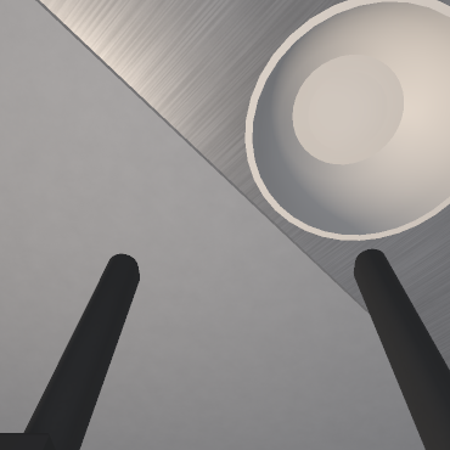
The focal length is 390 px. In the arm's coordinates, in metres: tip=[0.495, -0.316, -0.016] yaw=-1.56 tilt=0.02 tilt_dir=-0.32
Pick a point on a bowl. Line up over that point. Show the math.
Bowl: at (373, 116)
Going straight down, the gripper lands at: (242, 184)
Offset right in the picture ≈ 0.065 m
Offset up in the picture ≈ 0.036 m
Picture right, in the arm's axes = (cos(yaw), sin(yaw)) = (cos(-1.56), sin(-1.56)) = (0.011, -1.000)
Picture up, in the arm's axes = (-sin(yaw), cos(yaw)) = (1.000, 0.011)
Move = offset right · picture right + offset up · picture up = 0.065 · (0.011, -1.000) + 0.036 · (1.000, 0.011) = (0.037, -0.065) m
New position = tip + move = (0.495, -0.316) + (0.037, -0.065) = (0.532, -0.381) m
Distance to move = √(0.037² + (-0.065)²) = 0.075 m
Lined up to begin with (within 0.02 m)? 0.075 ≥ 0.02, so no
